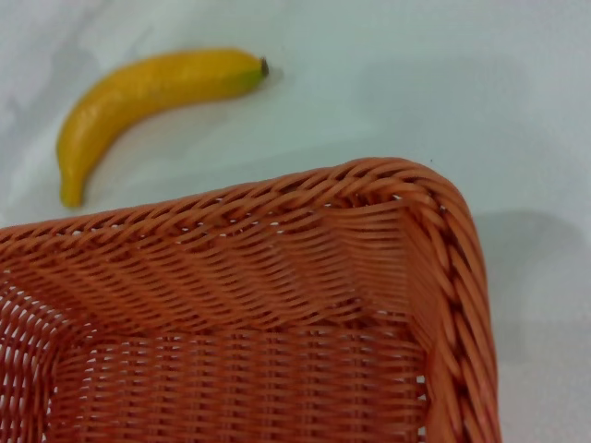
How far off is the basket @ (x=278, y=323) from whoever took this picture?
About 0.297 meters.
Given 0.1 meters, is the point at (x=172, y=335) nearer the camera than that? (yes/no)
No.
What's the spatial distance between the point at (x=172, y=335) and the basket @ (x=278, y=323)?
About 0.065 meters.
